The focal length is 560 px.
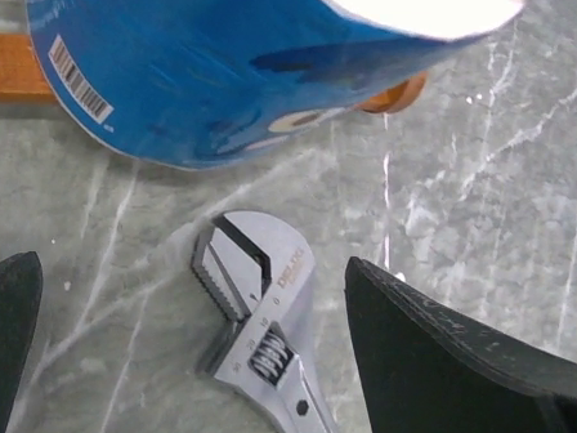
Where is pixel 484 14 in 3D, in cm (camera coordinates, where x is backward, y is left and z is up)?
(-11.7, -3.9, 4.1)

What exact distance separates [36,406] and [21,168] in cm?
8.0

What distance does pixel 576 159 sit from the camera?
1.323ft

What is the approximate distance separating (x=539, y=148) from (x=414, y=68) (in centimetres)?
28.6

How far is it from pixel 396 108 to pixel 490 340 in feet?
0.59

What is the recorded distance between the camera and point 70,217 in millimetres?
189

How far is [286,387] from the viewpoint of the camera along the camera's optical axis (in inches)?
8.82

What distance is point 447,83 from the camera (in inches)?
12.89

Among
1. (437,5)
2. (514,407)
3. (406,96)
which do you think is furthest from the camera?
(406,96)

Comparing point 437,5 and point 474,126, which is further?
point 474,126

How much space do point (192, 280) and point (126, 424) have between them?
0.189 ft

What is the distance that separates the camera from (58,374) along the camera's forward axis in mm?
181

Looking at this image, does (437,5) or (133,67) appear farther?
(133,67)

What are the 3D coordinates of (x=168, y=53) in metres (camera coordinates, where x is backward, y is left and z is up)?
(-0.121, 0.027, 0.036)

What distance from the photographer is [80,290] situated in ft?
0.62

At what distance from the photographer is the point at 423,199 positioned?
0.30 meters

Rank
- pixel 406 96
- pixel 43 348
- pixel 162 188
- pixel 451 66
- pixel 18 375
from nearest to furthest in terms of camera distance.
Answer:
1. pixel 18 375
2. pixel 43 348
3. pixel 162 188
4. pixel 406 96
5. pixel 451 66

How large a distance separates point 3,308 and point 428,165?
241 millimetres

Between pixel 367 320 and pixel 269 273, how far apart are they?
0.305ft

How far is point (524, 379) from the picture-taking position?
78 mm

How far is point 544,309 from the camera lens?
35.8 centimetres

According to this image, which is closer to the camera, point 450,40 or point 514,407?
point 514,407

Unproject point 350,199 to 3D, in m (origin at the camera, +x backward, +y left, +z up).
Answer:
(-0.272, -0.029, 0.008)
